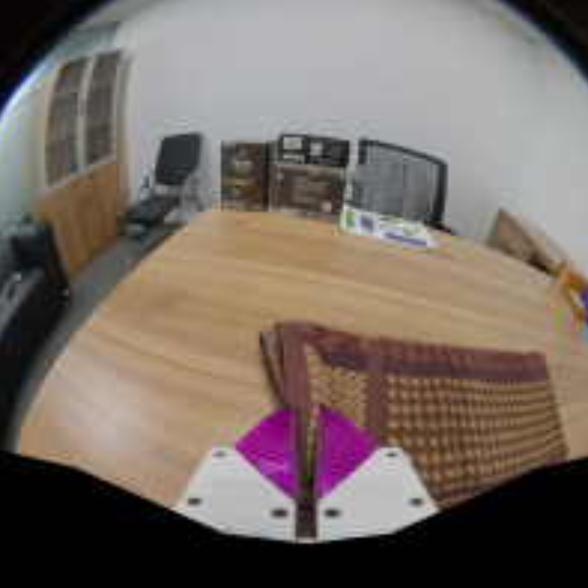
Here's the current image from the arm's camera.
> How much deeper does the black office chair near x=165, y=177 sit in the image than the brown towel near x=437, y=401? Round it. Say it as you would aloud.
One hundred thirty-seven centimetres.
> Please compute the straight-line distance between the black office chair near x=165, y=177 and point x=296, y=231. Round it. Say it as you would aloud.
One hundred sixty-two centimetres.
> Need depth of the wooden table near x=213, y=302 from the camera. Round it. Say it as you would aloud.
Thirty centimetres.
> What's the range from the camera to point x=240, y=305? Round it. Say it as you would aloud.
Thirty centimetres.
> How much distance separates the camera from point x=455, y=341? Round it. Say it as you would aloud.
Twenty-seven centimetres.
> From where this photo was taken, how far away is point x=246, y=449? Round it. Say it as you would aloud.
Ten centimetres.
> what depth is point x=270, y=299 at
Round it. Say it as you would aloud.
Thirty-one centimetres.
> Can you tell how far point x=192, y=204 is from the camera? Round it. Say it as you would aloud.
One hundred eighty-three centimetres.
